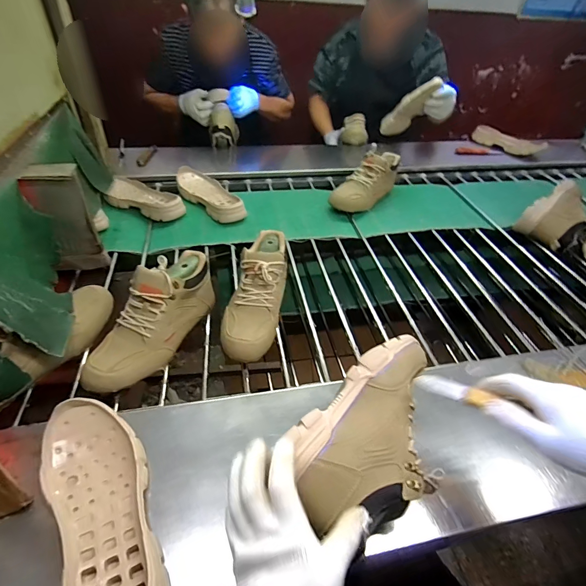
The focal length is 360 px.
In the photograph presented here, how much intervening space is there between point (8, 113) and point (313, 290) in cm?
89.7

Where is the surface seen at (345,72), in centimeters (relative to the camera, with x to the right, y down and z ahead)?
(21.4, -90.0, 147.5)

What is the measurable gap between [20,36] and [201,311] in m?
0.640

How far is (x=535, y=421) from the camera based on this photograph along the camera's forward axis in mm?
369

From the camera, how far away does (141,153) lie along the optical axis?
1.164m

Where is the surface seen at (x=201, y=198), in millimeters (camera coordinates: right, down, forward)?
(-262, -270, 1031)

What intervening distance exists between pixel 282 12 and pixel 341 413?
1845 mm

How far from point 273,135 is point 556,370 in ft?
5.843

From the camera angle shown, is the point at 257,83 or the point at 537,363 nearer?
the point at 537,363

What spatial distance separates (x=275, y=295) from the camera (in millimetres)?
674

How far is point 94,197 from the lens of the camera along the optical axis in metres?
0.960

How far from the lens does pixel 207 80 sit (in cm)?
122.8

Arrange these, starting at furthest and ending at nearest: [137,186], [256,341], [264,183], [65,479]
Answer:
[264,183] > [137,186] > [256,341] > [65,479]

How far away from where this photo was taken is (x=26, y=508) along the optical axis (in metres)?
0.425

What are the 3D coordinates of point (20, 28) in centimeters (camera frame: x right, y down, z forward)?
(-53.5, -51.8, 70.9)

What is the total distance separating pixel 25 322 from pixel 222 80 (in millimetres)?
1058

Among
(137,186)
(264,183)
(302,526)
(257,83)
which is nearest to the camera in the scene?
(302,526)

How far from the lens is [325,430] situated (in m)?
0.433

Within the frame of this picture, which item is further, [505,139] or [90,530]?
[505,139]

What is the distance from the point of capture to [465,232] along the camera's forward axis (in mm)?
1025

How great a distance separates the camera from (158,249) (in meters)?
0.874

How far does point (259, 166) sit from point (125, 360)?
1.179 metres

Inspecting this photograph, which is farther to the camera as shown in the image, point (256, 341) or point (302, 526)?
point (256, 341)
